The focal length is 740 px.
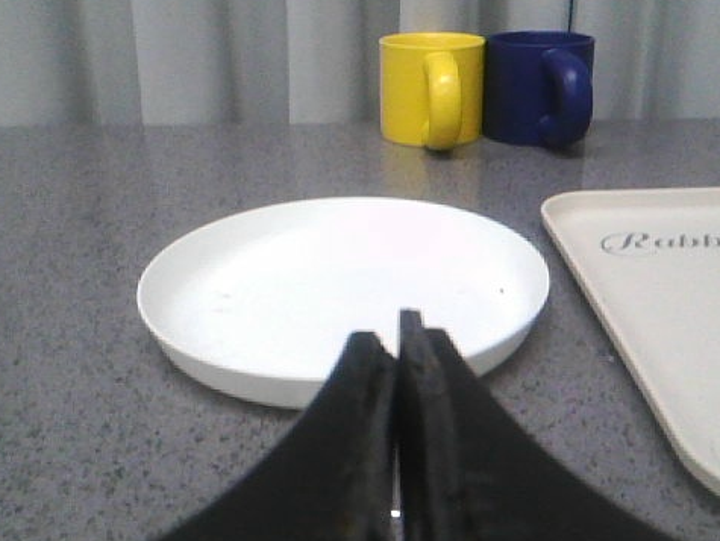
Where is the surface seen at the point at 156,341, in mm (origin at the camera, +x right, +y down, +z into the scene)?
(-87, 30, 328)

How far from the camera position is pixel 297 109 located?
0.676 meters

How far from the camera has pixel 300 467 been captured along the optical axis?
0.265 ft

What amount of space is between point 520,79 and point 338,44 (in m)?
0.177

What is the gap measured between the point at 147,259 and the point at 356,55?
33.5 centimetres

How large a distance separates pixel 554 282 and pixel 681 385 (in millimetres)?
100

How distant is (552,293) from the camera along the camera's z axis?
1.177 feet

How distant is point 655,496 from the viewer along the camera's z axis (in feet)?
0.763

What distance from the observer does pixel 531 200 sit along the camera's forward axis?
47.5 cm

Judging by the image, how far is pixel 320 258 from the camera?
402 millimetres

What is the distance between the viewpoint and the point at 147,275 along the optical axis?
1.119 feet

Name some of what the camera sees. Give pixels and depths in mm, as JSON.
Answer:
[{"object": "white plate", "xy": [341, 284], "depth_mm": 374}]

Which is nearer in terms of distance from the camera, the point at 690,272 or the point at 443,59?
the point at 690,272

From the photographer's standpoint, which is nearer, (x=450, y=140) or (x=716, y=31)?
(x=450, y=140)

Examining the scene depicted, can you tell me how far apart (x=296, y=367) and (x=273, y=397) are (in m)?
0.030

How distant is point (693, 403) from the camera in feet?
0.886

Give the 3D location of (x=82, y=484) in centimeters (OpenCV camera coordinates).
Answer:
(-8.7, 6.7, 24.8)

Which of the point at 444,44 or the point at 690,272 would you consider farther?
the point at 444,44
